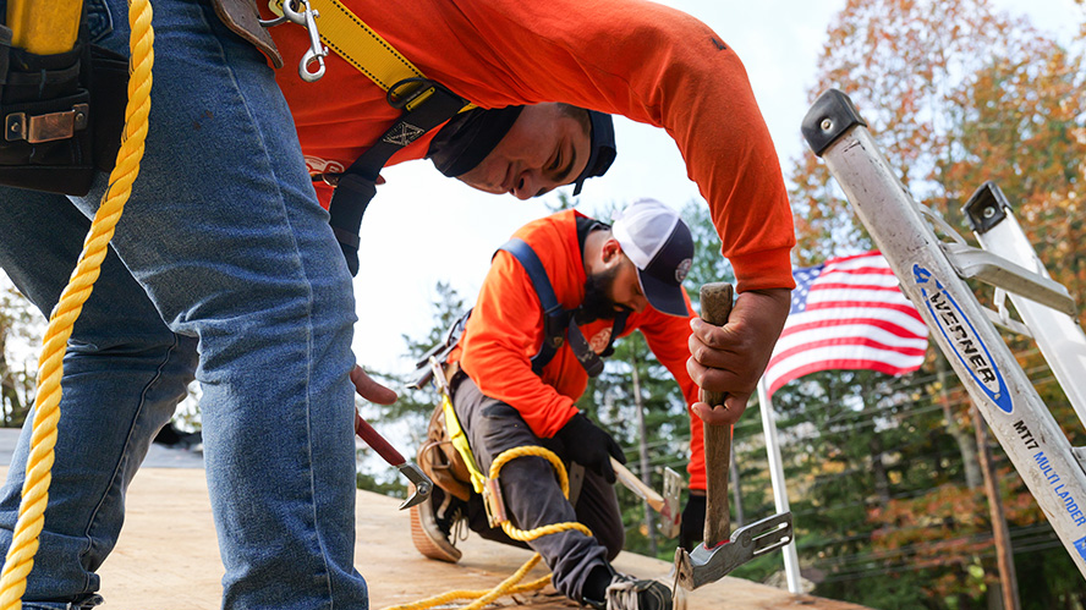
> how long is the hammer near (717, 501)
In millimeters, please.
432 millimeters
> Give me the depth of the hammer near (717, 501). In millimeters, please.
1428 millimeters
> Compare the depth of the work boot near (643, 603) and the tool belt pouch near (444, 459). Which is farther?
the tool belt pouch
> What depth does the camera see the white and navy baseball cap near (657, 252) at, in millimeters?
2080 millimeters
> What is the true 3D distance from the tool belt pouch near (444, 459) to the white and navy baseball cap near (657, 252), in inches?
27.4 inches
